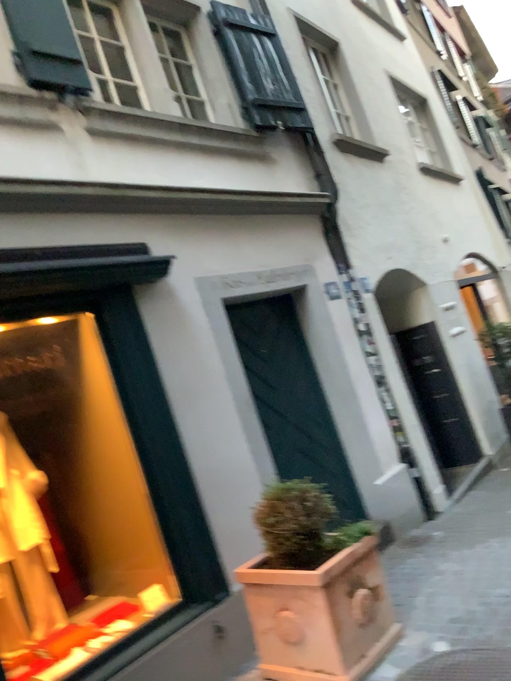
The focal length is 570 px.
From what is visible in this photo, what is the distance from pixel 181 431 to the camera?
3420mm

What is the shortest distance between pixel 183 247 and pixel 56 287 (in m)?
1.07

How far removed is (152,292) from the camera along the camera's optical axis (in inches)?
138

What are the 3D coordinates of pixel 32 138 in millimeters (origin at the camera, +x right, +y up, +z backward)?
(-1250, 1097, -3215)

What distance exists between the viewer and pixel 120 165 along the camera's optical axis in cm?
363

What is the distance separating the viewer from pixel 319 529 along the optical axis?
9.96ft

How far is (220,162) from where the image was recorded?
440cm

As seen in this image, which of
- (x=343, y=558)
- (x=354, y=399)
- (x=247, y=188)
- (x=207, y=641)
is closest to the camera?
(x=343, y=558)

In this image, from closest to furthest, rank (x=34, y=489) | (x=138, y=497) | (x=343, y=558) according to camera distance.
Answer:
(x=343, y=558) < (x=34, y=489) < (x=138, y=497)

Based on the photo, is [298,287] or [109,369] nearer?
[109,369]

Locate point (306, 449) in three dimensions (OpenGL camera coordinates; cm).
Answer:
(41, -93, -456)

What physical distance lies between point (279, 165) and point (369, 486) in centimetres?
285

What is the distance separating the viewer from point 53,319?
3.06 meters

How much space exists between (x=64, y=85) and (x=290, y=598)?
3150 mm

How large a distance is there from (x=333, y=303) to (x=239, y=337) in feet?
3.31

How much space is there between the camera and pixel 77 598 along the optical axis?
11.5ft

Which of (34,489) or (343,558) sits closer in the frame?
(343,558)

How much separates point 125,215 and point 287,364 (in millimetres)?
1831

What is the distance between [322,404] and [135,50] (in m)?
3.11

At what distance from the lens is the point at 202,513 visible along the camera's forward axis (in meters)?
3.34

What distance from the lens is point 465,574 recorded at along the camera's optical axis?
3.56 meters

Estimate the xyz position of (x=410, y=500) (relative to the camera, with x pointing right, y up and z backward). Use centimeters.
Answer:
(130, -140, -478)

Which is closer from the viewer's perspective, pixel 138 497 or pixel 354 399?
pixel 138 497
